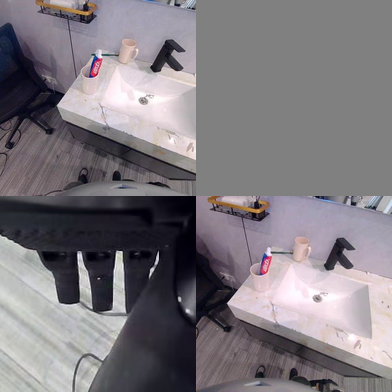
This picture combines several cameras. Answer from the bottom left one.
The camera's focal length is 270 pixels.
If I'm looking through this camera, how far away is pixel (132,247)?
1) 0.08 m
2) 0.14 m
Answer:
1
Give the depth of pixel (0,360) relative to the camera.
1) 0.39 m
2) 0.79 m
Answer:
2
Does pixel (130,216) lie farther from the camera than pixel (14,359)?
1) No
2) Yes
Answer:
1
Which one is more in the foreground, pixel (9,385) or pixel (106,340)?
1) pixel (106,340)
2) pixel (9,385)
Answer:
1
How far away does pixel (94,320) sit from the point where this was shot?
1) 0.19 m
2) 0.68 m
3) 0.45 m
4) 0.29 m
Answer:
2
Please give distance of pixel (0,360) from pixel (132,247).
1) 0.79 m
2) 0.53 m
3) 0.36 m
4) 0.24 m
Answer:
1
